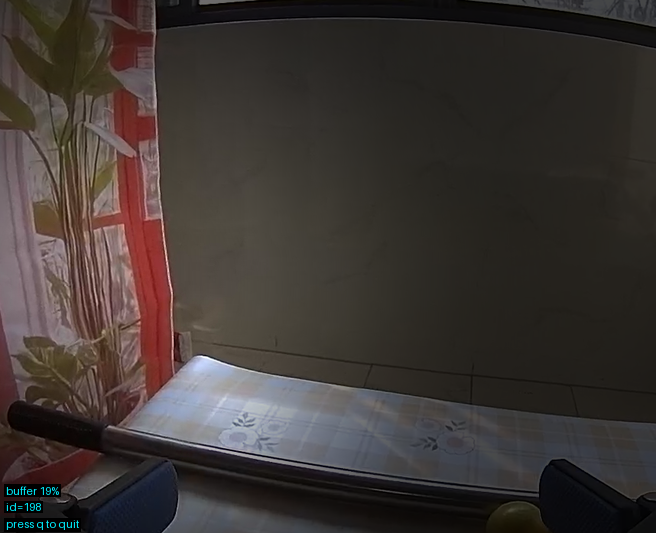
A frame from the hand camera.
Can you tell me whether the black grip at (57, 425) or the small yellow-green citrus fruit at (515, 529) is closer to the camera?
The small yellow-green citrus fruit.
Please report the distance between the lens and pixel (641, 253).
1.42 m.
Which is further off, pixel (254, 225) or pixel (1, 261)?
Pixel (254, 225).
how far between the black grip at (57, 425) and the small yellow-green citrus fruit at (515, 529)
0.42 m.
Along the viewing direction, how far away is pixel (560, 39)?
1.33 m.
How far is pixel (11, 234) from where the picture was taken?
0.74 m.
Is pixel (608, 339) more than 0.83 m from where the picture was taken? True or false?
True.
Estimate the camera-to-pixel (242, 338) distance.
1.79 m.
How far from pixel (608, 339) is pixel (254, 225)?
1.09 m.
